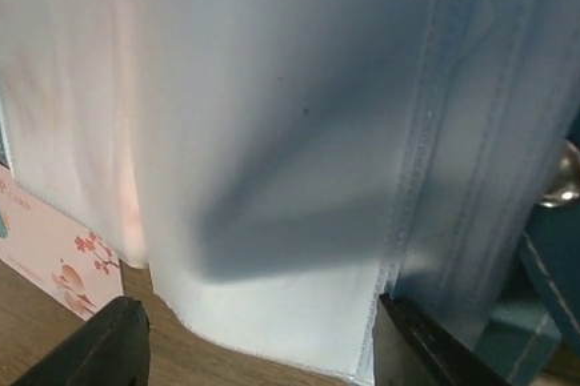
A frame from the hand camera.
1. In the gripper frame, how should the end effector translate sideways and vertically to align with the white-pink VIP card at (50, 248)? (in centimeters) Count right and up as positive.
(-8, -4)
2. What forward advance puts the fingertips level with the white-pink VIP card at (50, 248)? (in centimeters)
8
